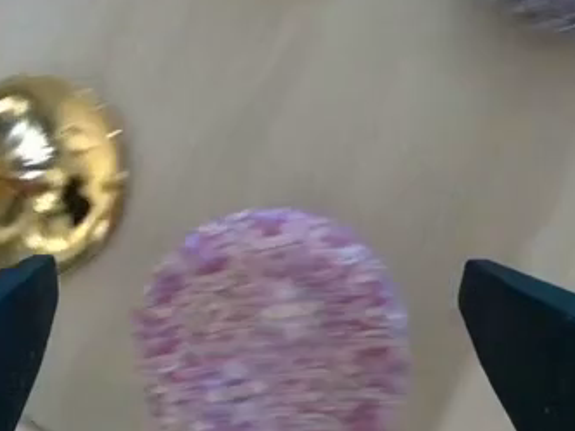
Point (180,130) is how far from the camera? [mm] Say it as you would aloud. one hundred sixty-six millimetres
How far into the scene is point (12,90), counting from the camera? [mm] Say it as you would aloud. one hundred sixty-four millimetres
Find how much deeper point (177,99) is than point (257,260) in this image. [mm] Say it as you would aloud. forty-three millimetres
